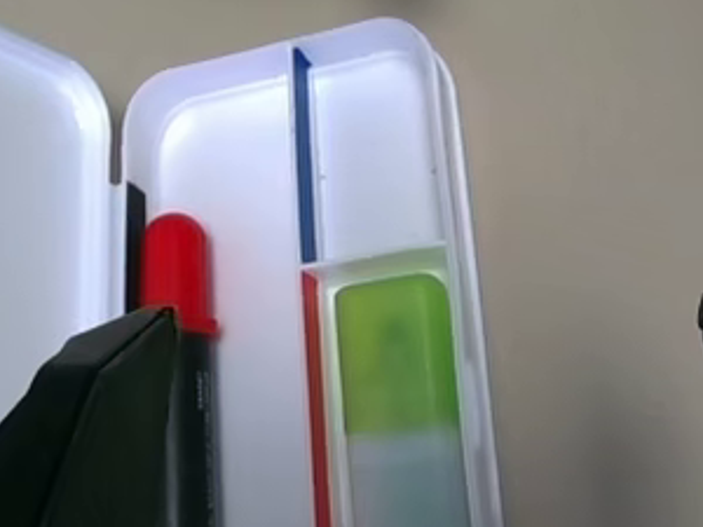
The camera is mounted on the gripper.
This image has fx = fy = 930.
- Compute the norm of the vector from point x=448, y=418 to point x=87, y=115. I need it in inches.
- About 4.8 inches.
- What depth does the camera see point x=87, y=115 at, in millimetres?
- 242 millimetres or so.
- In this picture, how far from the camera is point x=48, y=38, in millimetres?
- About 280 millimetres.
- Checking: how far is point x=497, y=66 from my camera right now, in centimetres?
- The depth is 23.3 centimetres.
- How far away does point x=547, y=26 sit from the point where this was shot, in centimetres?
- Point x=547, y=26 sits about 23.3 centimetres away.
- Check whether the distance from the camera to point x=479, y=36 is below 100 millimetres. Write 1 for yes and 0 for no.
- 0
